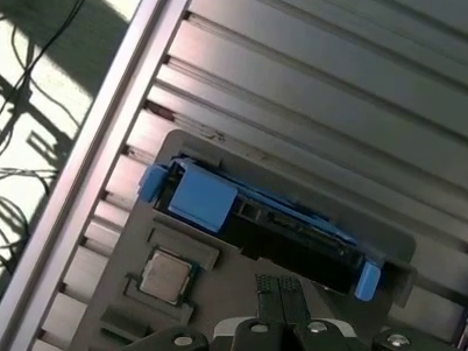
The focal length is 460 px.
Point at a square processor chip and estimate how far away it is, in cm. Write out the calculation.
Location: (165, 274)
Opposite edges: (155, 298), (176, 256)
Span in pixels = sqrt((176 - 155)^2 + (298 - 256)^2) = 47 px
True span ≈ 3.5 cm
Depth = focal length * true span / span in pixels = 460 * 3.5 / 47 = 34.3 cm
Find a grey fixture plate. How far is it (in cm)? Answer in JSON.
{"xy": [256, 170], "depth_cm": 36.9}
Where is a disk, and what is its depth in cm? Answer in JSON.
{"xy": [263, 224], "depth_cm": 21.7}
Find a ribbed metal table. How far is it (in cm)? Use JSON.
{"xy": [397, 8], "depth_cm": 38.4}
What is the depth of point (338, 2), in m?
0.383
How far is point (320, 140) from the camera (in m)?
0.377
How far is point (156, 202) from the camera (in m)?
0.217
